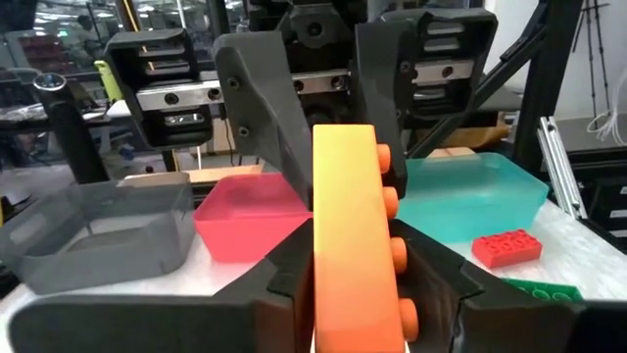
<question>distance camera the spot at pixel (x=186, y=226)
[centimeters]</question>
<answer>Estimated at 42.0 centimeters.</answer>
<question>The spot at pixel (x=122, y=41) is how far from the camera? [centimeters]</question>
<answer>13.3 centimeters or so.</answer>
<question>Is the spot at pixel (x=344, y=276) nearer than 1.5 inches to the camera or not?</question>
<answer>Nope</answer>
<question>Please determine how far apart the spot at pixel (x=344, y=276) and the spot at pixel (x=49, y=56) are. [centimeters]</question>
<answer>My estimate is 359.1 centimeters.</answer>
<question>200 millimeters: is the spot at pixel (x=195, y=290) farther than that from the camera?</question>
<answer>Yep</answer>
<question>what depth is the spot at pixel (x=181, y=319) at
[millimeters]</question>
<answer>Roughly 36 millimeters.</answer>
